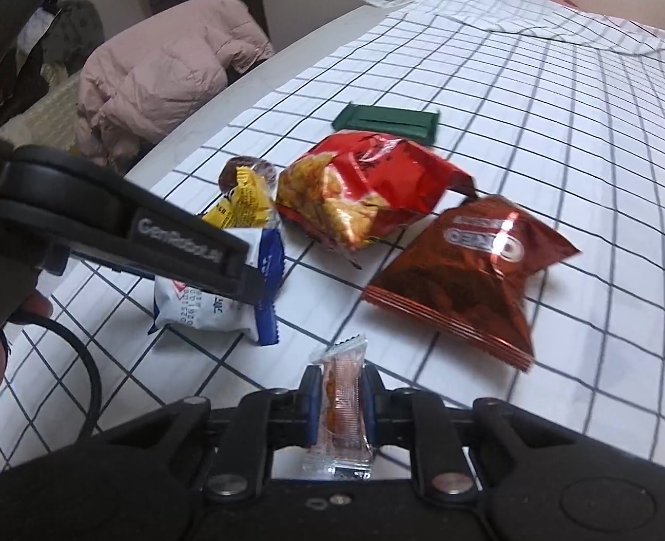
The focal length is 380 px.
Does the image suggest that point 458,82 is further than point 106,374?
Yes

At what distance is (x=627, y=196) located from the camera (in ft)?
0.811

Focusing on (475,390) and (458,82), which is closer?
(475,390)

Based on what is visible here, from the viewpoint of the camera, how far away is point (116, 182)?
3.49 inches

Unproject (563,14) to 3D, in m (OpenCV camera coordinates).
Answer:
(0.470, -0.537, 0.550)

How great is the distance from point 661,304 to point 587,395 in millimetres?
98

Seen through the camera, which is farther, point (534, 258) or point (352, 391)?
point (534, 258)

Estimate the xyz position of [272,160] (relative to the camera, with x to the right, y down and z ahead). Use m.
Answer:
(-0.050, -0.092, 0.310)

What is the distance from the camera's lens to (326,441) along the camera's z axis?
122 millimetres

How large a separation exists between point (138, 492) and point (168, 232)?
7.4cm

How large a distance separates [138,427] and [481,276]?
0.475 ft

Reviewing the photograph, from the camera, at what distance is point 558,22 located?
0.542 meters

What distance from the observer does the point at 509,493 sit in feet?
0.161

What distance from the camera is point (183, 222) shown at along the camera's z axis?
0.106 m

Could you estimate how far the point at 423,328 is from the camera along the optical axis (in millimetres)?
199

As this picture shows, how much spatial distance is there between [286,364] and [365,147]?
0.123 metres

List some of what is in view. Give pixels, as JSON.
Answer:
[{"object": "small clear sachet", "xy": [342, 428]}]

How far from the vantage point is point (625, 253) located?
213 mm
